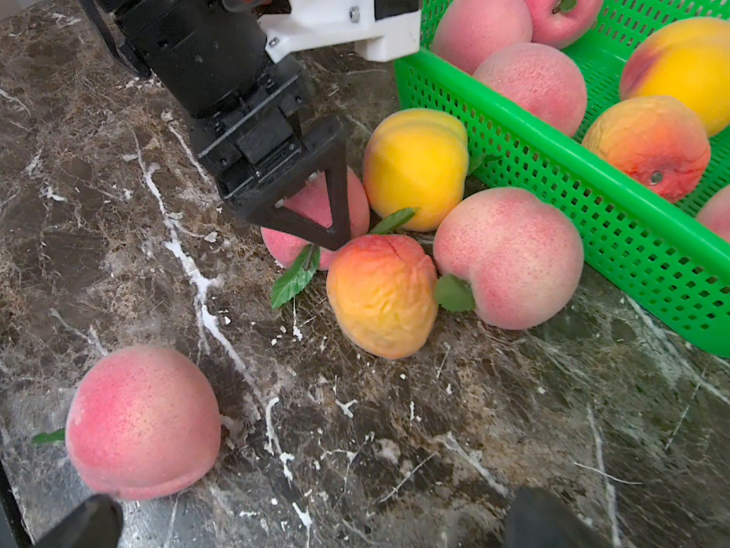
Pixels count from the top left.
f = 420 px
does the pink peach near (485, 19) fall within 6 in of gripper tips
no
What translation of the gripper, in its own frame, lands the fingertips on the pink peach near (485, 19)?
right 5.0 in, up 4.1 in, forward 12.3 in
